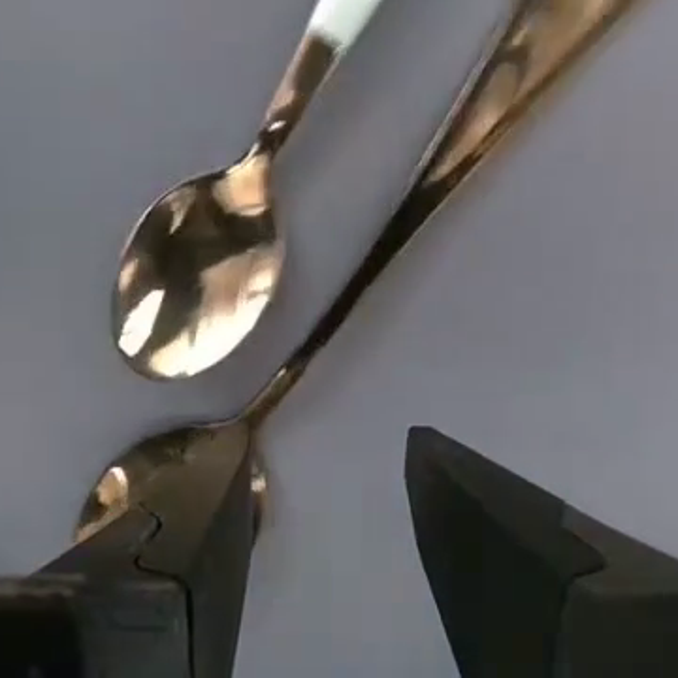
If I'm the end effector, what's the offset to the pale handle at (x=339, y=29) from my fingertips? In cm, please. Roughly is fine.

Right 0 cm / up 7 cm / forward 3 cm.

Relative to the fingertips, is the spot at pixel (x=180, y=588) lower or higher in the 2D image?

Lower.

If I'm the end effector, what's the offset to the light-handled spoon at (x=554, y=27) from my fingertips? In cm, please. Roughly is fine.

Right 4 cm / up 7 cm / forward 2 cm.

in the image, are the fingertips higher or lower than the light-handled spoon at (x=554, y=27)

Lower.

